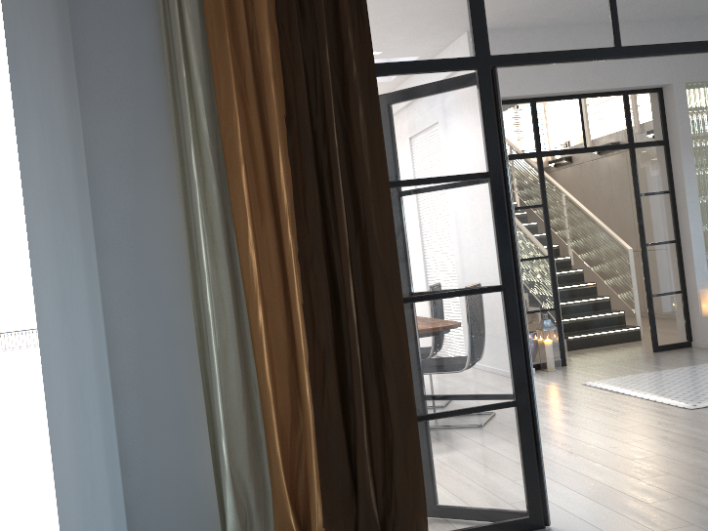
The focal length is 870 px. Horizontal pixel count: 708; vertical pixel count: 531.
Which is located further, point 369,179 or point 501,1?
point 501,1

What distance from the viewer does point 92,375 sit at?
2501 millimetres

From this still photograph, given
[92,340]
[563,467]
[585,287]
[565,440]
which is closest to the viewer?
[92,340]

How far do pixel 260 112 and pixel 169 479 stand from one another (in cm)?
148

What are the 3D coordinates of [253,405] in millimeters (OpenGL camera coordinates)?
(-396, -551, -3402)

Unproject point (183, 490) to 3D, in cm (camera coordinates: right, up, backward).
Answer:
(-67, -88, -337)

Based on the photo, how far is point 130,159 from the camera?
11.0 ft

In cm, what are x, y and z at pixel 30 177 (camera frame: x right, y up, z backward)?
(-61, 17, -163)

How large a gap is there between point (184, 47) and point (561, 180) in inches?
466

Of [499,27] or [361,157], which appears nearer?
[361,157]

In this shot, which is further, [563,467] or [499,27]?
[563,467]

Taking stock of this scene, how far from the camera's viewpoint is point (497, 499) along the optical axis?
3.89 m

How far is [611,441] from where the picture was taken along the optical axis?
5400 mm

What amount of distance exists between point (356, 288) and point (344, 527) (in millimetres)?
930

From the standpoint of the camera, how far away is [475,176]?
3895mm

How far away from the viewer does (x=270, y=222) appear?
133 inches

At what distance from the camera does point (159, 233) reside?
11.0 feet

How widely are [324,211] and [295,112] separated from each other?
406 mm

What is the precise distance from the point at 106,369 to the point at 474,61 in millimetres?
2078

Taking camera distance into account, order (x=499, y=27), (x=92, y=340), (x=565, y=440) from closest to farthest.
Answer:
1. (x=92, y=340)
2. (x=499, y=27)
3. (x=565, y=440)

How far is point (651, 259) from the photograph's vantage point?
8.95m

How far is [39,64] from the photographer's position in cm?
201

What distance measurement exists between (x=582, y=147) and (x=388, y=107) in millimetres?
5452
